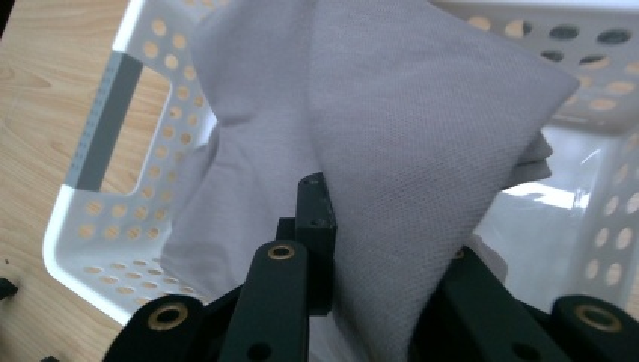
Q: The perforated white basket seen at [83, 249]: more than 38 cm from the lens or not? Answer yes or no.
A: no
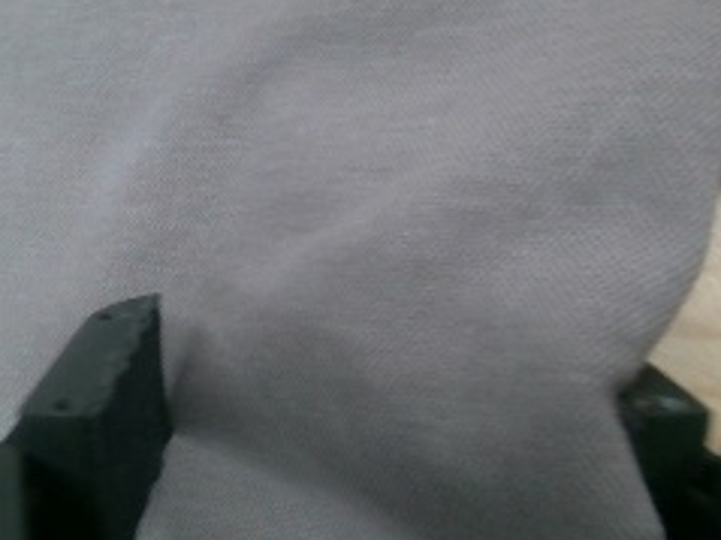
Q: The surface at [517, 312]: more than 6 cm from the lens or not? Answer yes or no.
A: yes
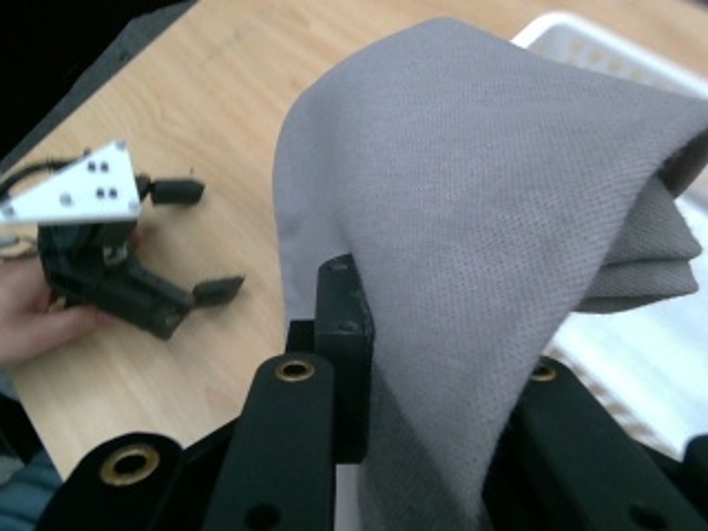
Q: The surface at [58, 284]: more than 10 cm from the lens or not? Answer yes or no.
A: yes
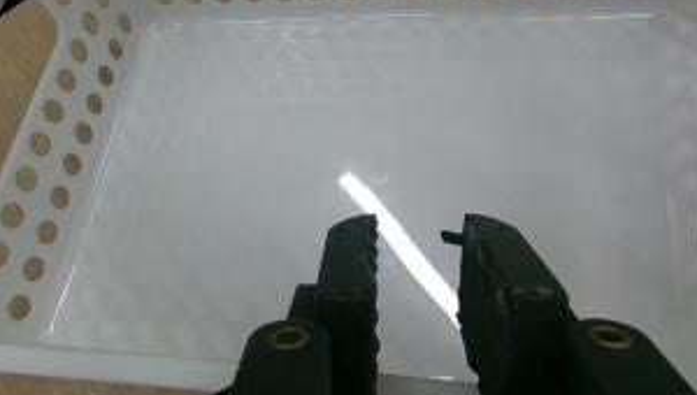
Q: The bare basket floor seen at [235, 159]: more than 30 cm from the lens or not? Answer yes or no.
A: no
